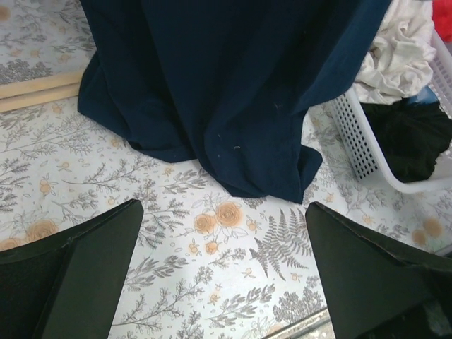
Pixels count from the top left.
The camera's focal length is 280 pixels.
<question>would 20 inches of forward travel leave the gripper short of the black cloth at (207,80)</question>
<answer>No</answer>
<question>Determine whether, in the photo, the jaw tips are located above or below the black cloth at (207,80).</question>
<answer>Below</answer>
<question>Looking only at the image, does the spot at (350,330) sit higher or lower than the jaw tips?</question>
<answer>Lower</answer>
